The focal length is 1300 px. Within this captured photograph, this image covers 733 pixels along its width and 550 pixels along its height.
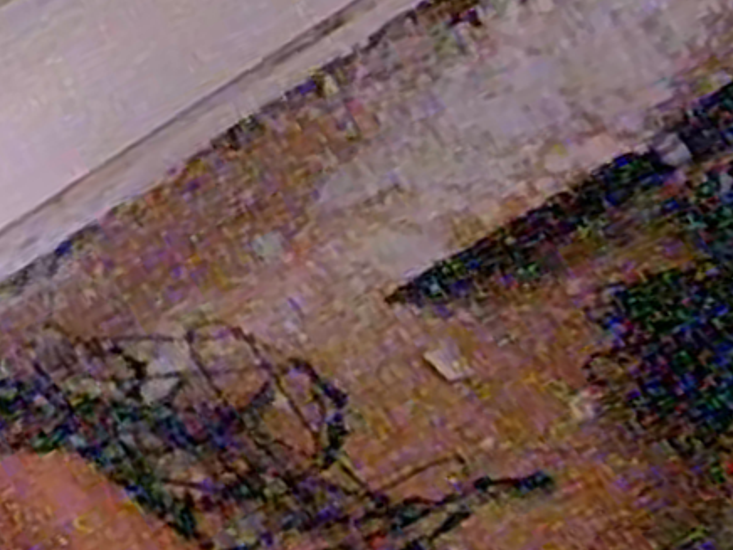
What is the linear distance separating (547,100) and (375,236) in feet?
0.41

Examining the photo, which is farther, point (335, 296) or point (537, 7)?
point (537, 7)

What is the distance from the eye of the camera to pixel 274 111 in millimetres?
631

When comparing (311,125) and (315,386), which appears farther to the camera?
(311,125)

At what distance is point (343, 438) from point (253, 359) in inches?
1.98

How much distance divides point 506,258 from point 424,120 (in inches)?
3.66

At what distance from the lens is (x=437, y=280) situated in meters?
0.56

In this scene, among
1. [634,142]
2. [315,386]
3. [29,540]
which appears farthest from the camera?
[634,142]

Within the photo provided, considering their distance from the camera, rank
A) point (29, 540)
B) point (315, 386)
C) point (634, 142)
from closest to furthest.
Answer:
1. point (29, 540)
2. point (315, 386)
3. point (634, 142)

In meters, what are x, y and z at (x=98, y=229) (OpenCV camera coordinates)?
(-0.119, -0.020, 0.571)

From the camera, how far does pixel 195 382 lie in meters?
0.52

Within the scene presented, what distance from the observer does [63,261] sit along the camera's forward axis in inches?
22.23

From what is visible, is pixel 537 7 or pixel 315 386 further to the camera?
pixel 537 7

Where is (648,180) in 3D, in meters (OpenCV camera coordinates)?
(0.127, -0.043, 0.595)

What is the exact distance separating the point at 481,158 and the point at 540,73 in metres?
0.06

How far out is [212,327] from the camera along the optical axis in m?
0.54

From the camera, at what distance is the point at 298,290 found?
0.56 metres

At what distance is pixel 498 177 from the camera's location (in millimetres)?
607

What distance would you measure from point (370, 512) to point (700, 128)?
255 millimetres

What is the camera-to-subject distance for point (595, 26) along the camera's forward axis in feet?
2.21

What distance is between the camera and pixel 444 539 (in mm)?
483

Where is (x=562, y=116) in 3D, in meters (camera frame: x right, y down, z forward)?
(0.095, -0.078, 0.638)

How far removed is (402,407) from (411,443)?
0.058ft
